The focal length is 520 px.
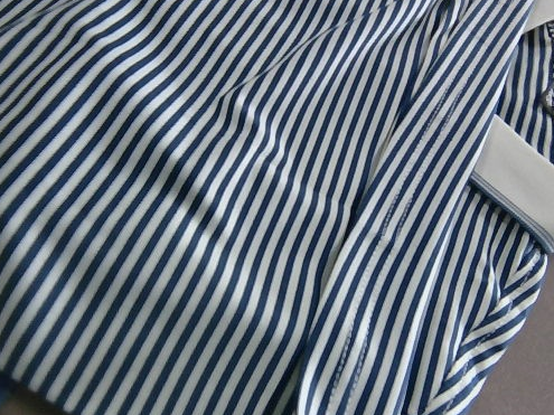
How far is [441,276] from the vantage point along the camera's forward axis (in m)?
0.224

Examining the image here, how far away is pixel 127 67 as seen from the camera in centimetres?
21.7

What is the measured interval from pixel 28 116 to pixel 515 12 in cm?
26.8

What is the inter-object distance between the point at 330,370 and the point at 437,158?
0.382 ft

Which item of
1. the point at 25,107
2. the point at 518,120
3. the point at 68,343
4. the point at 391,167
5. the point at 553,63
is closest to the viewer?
the point at 68,343

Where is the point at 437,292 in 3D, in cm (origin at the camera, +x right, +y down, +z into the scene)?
(6.8, 3.6, 22.0)

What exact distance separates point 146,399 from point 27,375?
1.51 inches

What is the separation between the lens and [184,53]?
23.6 cm

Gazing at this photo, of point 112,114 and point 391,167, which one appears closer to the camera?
point 112,114

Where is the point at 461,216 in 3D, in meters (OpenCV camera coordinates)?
(0.086, 0.004, 0.243)

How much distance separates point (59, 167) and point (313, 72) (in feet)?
0.413

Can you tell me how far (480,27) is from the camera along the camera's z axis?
0.960 feet

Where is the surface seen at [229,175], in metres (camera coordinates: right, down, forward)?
(-0.019, -0.013, 0.211)

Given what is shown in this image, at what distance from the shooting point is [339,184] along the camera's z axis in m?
0.231

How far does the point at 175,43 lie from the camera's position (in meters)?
0.236

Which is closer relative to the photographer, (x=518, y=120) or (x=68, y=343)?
(x=68, y=343)

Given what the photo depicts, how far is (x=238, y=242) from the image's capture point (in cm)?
20.3

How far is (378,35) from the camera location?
27.1cm

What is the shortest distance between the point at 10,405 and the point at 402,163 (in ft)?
0.600

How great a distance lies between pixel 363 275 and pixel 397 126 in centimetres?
8.3

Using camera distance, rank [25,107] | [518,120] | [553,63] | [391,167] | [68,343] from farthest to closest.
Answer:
[553,63] → [518,120] → [391,167] → [25,107] → [68,343]

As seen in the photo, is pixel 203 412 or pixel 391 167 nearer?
pixel 203 412

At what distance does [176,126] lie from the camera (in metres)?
0.212
